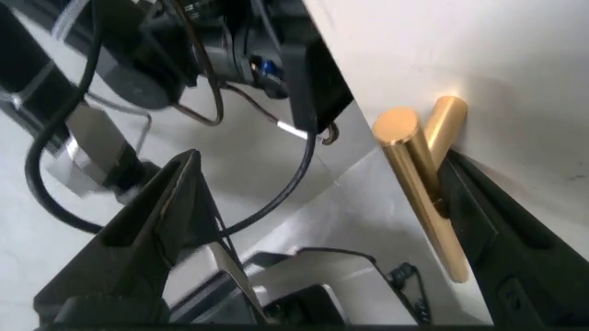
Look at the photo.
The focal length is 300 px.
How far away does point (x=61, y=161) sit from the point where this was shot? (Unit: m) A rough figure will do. 0.33
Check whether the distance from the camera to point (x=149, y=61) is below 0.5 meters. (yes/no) yes
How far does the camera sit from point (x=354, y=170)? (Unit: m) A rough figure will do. 0.92
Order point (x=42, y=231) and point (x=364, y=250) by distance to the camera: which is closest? point (x=42, y=231)
